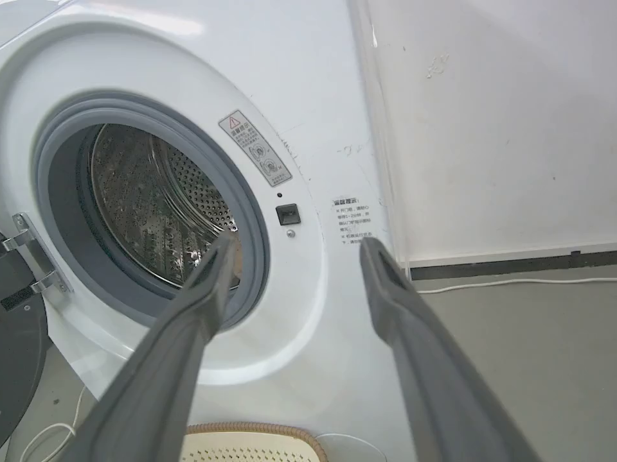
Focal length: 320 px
Check whether the camera can see a wall. (yes/no)
Yes.

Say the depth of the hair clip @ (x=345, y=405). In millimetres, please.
Hair clip not visible.

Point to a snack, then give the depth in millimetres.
Not in view.

